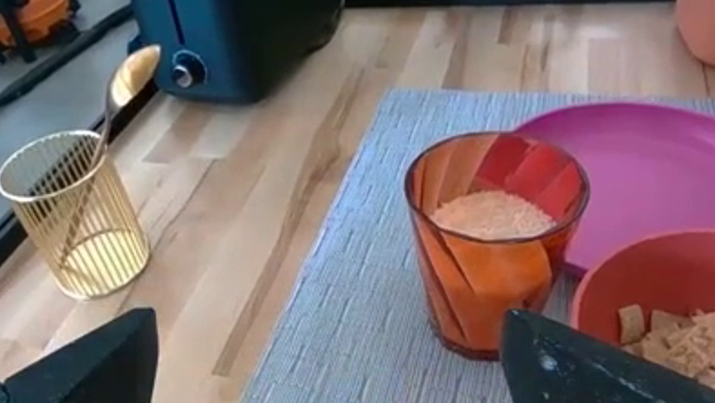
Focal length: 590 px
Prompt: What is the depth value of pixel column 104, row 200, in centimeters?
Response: I'd say 39.6 cm.

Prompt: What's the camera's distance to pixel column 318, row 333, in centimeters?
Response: About 38.4 cm.

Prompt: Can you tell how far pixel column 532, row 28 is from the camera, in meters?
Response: Pixel column 532, row 28 sits about 0.680 m away.

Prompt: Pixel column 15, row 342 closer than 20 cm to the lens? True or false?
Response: false

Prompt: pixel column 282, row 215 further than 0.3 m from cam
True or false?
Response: true

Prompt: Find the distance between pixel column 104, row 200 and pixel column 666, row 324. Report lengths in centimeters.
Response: About 35.5 cm, straight-line.

